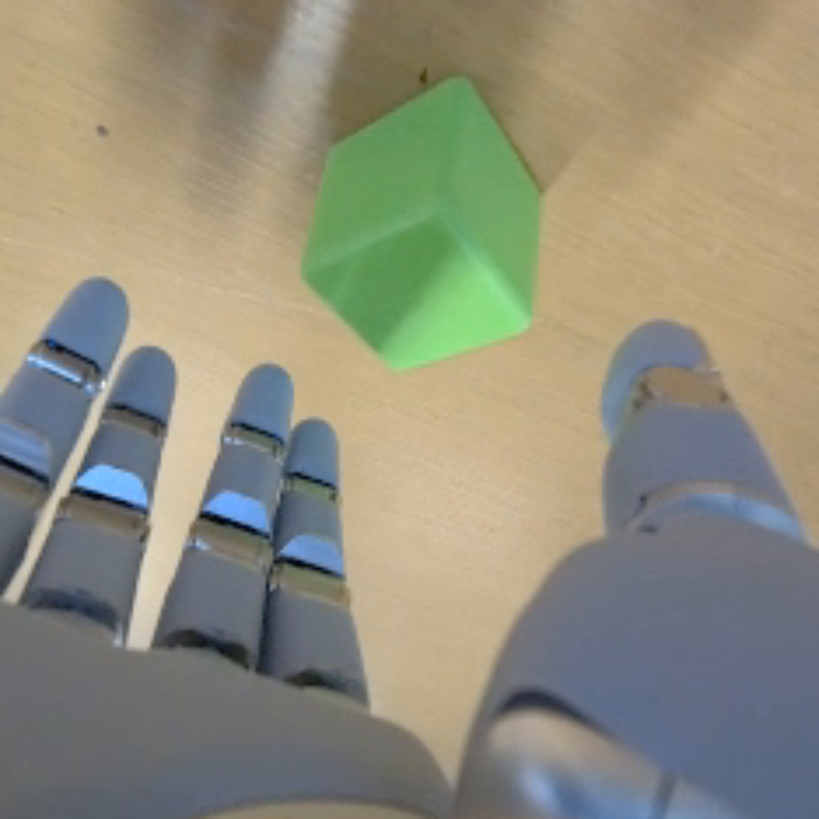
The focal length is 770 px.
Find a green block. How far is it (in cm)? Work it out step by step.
Pixel: (425, 236)
Edge pixels: (359, 132), (491, 342)
Size in the image = sqrt((491 - 359)^2 + (342 - 132)^2) = 248 px
Actual size: about 5.8 cm
Depth = focal length * actual size / size in the image = 770 * 5.8 / 248 = 18.0 cm
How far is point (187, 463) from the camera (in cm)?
38.0
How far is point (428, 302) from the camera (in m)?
0.180
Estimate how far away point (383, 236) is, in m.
0.167
